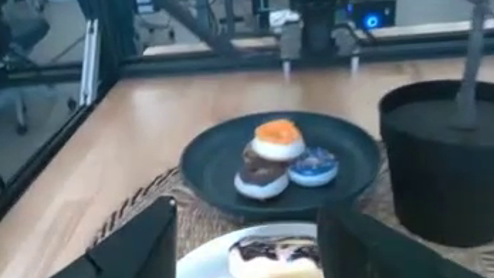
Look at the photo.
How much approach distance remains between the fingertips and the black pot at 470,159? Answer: 18.9 cm
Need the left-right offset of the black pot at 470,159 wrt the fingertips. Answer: right by 16.9 cm
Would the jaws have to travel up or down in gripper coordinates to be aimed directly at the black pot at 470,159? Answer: down
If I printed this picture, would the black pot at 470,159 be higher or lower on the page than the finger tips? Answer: higher
